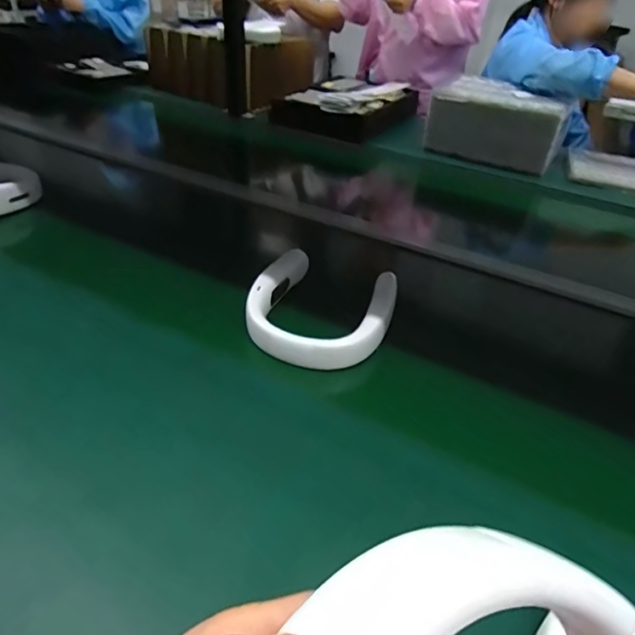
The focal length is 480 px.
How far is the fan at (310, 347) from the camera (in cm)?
65.1
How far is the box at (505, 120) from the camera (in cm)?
126.8
